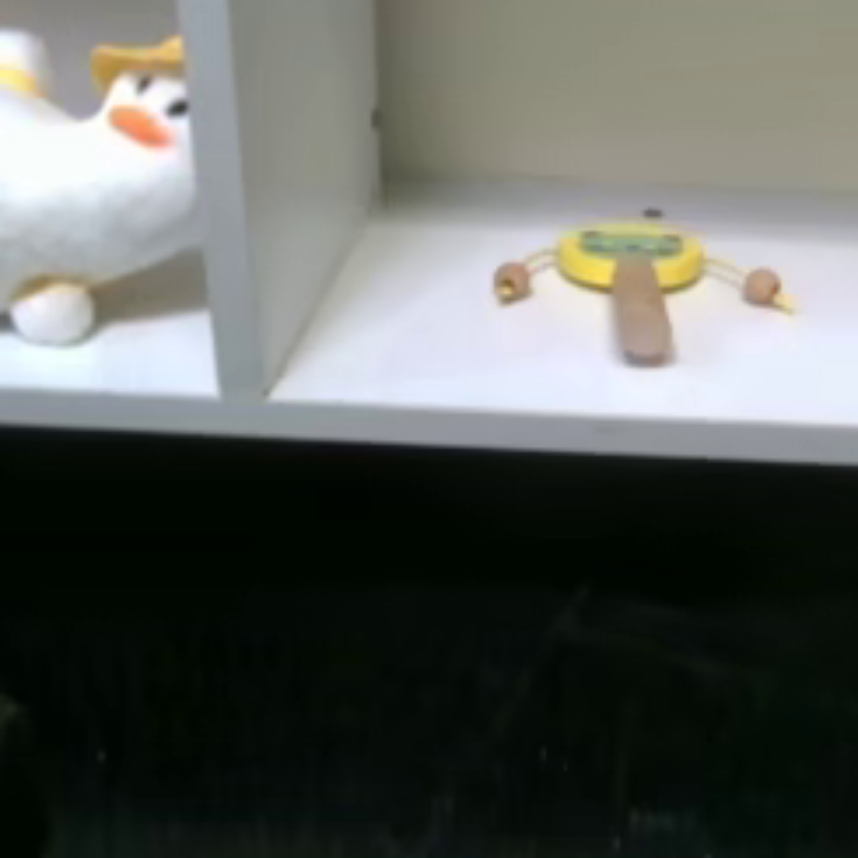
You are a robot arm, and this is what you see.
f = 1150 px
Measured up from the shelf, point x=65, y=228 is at 3.8 centimeters.
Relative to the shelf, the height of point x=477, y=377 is 0.0 centimeters.
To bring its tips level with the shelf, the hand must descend 9.0 centimeters.
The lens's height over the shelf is 16.6 centimeters.
